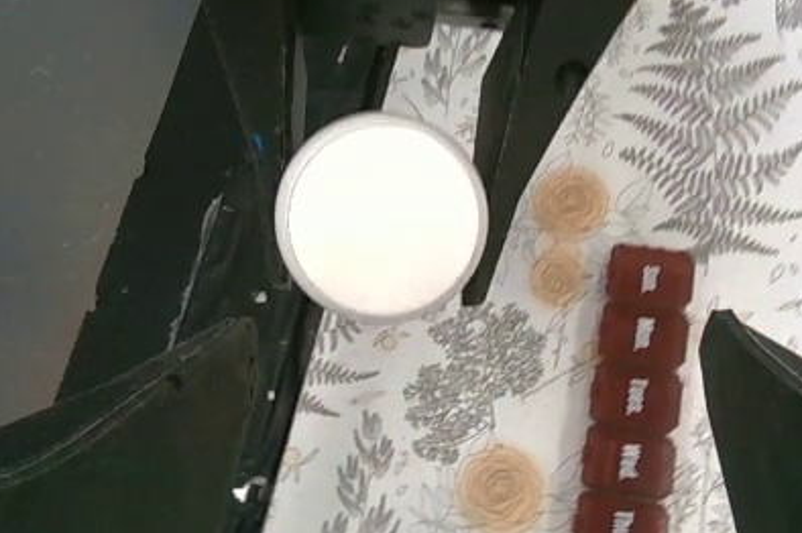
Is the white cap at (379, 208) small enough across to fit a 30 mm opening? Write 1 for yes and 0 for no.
0
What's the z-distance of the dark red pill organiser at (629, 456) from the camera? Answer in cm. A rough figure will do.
35 cm.
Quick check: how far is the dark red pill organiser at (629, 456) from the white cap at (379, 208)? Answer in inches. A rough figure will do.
9 in.
